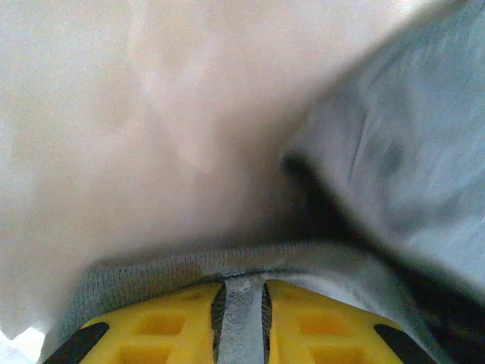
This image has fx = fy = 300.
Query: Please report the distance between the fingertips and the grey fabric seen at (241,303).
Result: 3 millimetres.
